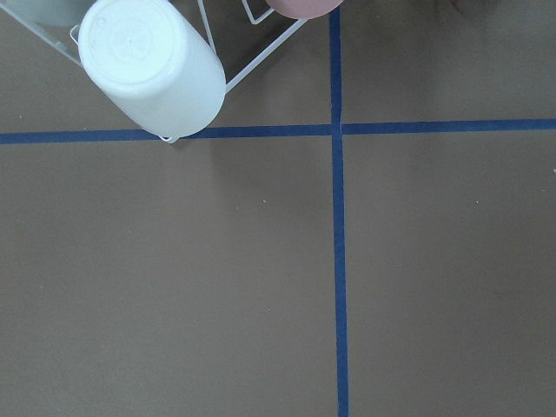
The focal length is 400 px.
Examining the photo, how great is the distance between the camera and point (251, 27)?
1.191 ft

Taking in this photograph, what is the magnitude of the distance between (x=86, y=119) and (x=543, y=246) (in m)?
0.430

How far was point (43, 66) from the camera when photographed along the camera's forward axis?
0.367 meters

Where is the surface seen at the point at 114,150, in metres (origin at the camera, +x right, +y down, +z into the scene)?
(-0.149, -0.055, 0.368)

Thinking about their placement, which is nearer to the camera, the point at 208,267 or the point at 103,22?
the point at 103,22

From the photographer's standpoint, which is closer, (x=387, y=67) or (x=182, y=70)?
(x=182, y=70)

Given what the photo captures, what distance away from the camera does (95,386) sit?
14.63 inches

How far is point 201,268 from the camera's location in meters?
0.369

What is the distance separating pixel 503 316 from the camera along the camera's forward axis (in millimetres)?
366

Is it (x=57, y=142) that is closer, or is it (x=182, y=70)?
(x=182, y=70)

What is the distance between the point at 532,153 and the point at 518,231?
72 mm

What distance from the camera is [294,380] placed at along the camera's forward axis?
0.369 metres

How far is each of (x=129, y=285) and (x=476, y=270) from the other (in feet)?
1.034

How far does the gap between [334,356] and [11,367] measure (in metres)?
0.298

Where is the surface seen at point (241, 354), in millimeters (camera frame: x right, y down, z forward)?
(-34, 131, 370)

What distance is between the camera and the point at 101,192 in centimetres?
36.8

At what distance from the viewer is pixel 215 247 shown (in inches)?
14.49

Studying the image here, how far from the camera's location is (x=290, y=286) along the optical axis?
36.8cm

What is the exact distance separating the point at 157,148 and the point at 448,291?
294mm

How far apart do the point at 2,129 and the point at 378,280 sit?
37.0 centimetres

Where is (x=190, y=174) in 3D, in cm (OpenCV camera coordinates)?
(-8.0, -3.3, 36.7)
